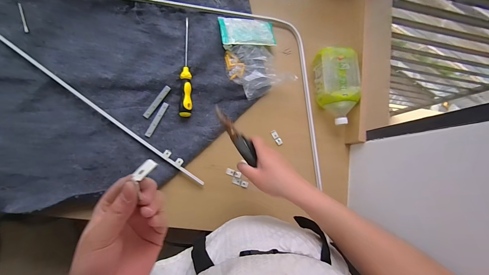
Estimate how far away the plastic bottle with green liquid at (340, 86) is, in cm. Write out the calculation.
Edge pixels: (335, 47), (340, 125)
Physical size: about 20.5 cm
Size in the image = sqrt((340 - 335)^2 + (125 - 47)^2) = 78 px
Focal length: about 240 px
Depth = focal length * physical size / size in the image = 240 * 20.5 / 78 = 63.1 cm
